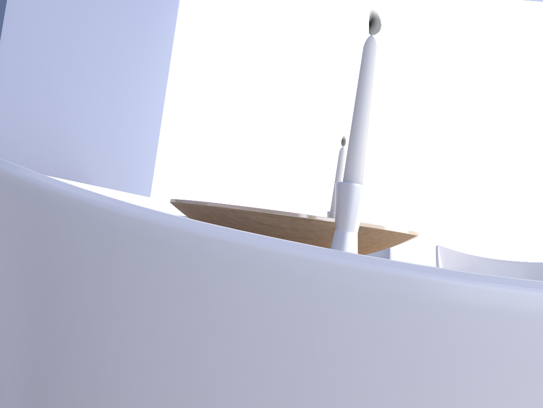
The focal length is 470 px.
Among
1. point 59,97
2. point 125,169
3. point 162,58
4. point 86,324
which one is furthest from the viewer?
point 162,58

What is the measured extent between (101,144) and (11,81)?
84 cm

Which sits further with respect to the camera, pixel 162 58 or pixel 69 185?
pixel 162 58

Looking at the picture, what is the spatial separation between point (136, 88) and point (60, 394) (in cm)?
316

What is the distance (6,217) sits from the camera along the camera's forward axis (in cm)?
21

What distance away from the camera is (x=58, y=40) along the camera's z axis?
87.1 inches

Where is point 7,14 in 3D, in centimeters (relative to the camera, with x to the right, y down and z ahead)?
(-105, -75, 186)

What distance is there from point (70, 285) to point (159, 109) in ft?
11.7

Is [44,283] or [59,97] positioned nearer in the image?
[44,283]

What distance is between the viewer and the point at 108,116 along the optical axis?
9.21 ft

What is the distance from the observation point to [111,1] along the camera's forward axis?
8.73 ft

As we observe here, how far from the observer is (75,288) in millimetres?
189

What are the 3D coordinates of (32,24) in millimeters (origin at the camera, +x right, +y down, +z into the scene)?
(-1026, -771, 2020)

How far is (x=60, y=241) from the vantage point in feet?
0.63

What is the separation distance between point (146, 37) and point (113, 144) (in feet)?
2.67

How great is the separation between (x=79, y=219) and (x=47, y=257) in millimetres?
26

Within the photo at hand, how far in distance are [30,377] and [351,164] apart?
1.41 feet

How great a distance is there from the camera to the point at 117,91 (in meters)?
2.87

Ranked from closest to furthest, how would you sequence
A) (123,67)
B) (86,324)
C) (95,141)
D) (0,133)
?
(86,324) < (0,133) < (95,141) < (123,67)

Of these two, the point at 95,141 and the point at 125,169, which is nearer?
the point at 95,141

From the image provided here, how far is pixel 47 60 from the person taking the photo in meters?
2.15

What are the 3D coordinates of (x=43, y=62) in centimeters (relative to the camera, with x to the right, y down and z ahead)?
(-103, -64, 213)

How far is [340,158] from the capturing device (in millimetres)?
1332
